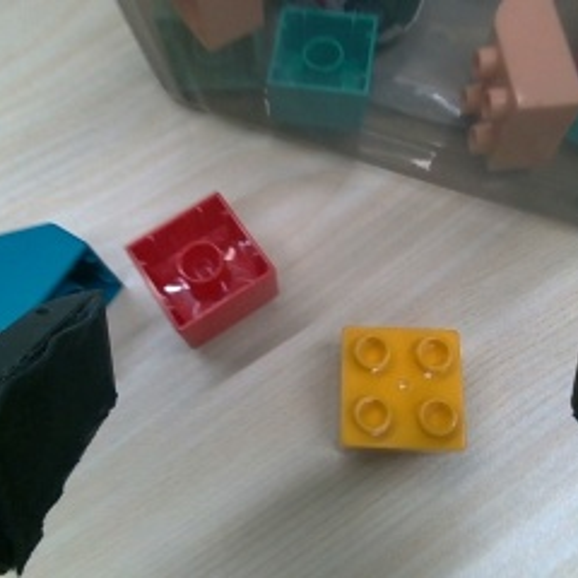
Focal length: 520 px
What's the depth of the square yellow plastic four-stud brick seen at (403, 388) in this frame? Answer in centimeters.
14 centimeters

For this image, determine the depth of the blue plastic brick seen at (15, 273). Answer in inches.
5 inches

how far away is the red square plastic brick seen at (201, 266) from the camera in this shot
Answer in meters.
0.16 meters

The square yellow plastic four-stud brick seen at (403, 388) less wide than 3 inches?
Yes

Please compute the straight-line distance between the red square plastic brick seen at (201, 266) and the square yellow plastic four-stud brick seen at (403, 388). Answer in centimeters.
7 centimeters

